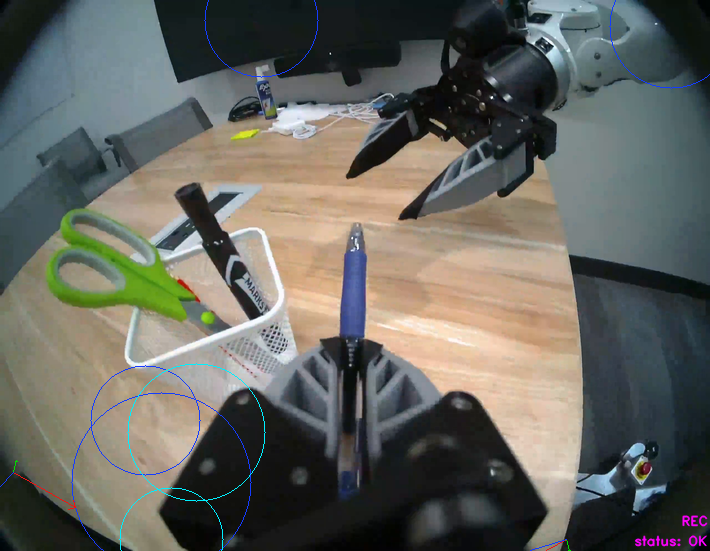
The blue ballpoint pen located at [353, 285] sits 0.123 meters from the camera.
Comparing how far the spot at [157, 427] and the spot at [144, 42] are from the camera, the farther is the spot at [144, 42].
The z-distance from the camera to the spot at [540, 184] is 0.422 meters.
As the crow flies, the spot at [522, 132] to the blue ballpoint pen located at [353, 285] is 0.138 meters.
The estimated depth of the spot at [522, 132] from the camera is 0.147 meters.
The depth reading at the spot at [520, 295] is 0.266 meters.
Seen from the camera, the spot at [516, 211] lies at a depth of 0.370 meters.
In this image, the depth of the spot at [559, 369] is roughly 0.204 meters.
